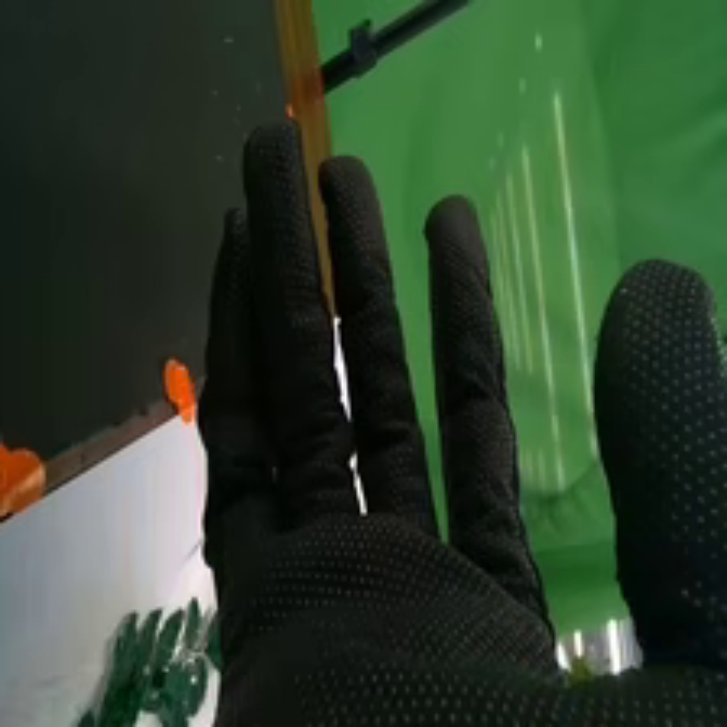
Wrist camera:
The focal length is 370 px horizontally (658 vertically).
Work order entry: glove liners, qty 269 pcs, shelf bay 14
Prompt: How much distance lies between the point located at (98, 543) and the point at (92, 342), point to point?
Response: 4.6cm.

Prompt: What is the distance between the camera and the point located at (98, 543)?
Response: 14.4cm.

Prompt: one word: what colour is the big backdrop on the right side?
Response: Green

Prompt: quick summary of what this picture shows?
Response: A hand in a dotted black covering reaches across the view, with a dark panel, a white surface and a bright backdrop behind it.

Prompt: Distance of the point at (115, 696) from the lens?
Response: 14.2cm.

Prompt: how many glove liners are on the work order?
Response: The work order lists 269 pcs of glove liners.

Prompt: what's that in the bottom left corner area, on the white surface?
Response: Dark green, leaf-like pieces

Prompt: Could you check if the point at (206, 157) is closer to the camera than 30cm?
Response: Yes.

